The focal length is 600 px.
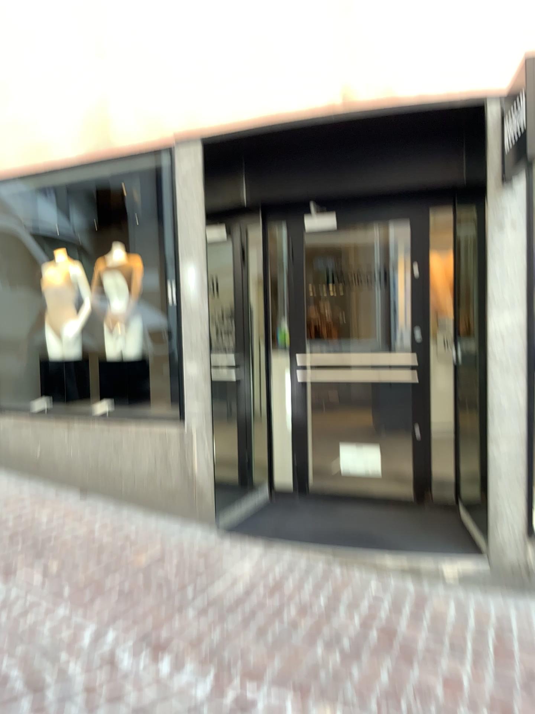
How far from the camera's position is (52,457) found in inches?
176

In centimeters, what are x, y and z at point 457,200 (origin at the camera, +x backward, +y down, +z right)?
(-383, -99, 121)

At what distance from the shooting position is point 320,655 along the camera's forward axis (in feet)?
8.57

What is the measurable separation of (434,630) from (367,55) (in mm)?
3024

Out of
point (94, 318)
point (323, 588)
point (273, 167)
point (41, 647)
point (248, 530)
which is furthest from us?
point (94, 318)

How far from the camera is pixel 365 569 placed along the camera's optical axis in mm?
3430

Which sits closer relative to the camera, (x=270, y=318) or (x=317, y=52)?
(x=317, y=52)

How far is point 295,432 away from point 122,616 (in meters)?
2.44

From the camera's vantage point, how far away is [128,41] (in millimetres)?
3957

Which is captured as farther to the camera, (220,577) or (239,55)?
(239,55)

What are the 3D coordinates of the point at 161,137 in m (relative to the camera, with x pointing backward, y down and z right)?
(-3.86, -1.41, -0.69)

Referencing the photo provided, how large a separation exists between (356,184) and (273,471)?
7.80 feet

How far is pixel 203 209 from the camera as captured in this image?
395 centimetres

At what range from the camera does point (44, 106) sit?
4.32m

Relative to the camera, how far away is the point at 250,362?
4.95m

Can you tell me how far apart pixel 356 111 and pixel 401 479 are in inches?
115

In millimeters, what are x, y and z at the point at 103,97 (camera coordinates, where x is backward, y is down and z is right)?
(-4070, -1749, -1126)

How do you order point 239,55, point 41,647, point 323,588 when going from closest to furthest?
point 41,647
point 323,588
point 239,55

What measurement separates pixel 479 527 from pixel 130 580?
2.19m

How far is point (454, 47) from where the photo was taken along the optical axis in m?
3.21

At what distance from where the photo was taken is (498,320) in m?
3.20

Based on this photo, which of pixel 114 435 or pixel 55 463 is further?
pixel 55 463

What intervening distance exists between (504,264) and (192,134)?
2.03 meters
